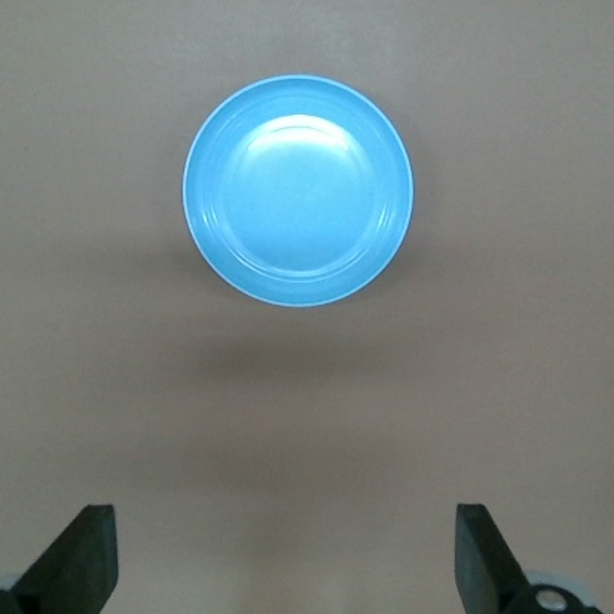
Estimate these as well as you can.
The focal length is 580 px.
### the blue plate seen at x=298, y=173 how wide
About 0.20 meters

### Along the viewing direction, how far away is the blue plate seen at x=298, y=173?
About 0.51 meters

